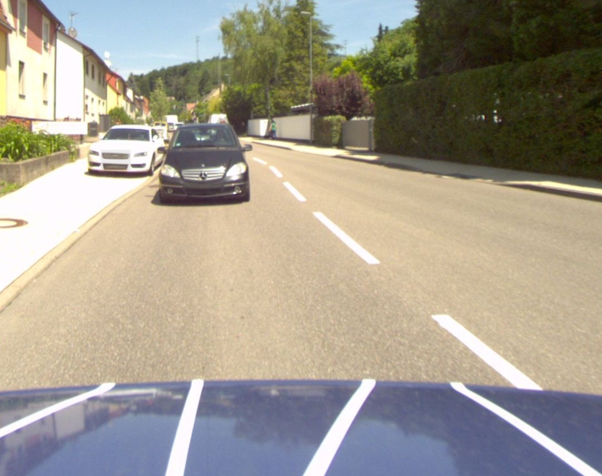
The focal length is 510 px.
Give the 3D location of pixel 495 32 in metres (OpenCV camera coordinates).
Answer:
(5.52, -5.98, 15.22)

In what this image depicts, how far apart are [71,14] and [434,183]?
33.9m

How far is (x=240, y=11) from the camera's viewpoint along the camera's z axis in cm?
4914

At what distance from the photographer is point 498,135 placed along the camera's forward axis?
1495 centimetres

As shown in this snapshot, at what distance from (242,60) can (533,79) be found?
136ft

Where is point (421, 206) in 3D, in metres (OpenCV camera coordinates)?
(2.14, -0.66, 10.31)

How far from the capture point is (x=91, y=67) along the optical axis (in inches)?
1472

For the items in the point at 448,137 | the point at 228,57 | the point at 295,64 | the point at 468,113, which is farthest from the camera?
the point at 228,57

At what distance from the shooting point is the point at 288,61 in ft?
137

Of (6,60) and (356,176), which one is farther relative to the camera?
(6,60)

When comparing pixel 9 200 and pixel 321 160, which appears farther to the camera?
pixel 321 160

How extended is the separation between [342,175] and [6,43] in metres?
13.4

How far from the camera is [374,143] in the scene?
24447 mm

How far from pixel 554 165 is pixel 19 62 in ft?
61.4

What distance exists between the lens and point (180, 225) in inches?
330

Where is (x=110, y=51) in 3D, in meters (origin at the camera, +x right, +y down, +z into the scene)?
(-25.03, -23.90, 60.04)

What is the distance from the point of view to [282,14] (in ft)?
166

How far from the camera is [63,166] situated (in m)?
15.1

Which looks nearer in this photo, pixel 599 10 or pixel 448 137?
pixel 599 10

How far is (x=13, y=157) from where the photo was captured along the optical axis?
12.3 metres

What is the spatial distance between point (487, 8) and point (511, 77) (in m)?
2.77

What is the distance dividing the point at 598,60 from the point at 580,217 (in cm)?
432

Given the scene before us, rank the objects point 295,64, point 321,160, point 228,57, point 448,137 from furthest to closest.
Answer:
point 228,57, point 295,64, point 321,160, point 448,137
